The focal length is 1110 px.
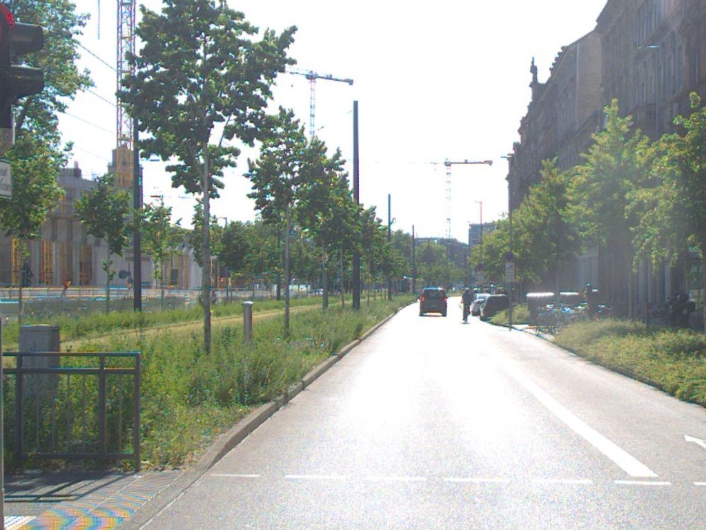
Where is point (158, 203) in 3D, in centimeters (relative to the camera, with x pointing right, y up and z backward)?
(-973, 292, -5724)

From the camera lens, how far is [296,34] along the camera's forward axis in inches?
673

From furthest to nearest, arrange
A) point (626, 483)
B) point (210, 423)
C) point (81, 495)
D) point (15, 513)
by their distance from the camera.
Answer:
point (210, 423)
point (626, 483)
point (81, 495)
point (15, 513)

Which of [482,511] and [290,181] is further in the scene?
[290,181]

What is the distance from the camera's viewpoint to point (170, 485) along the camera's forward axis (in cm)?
890

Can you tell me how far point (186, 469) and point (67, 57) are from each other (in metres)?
58.9

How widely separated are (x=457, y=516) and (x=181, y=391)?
6.09 metres

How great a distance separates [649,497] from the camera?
8548 millimetres

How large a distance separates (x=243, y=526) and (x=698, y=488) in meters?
3.85

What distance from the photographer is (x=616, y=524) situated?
749 centimetres

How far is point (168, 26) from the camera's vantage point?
1609 cm

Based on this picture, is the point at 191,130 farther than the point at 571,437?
Yes

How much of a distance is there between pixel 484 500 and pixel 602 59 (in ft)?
213

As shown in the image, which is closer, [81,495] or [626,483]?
[81,495]

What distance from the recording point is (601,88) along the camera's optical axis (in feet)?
229

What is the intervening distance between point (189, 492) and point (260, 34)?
909 cm

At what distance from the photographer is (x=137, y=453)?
9.69 metres

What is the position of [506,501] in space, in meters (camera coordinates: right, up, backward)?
(1.15, -1.69, -8.28)

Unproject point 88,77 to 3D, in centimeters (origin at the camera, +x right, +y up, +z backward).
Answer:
(-1618, 1094, -7051)

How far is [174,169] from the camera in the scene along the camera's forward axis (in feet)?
56.2

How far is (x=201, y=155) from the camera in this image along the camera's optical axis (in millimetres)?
16955

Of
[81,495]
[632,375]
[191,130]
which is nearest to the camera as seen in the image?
[81,495]

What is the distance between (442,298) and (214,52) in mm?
58579
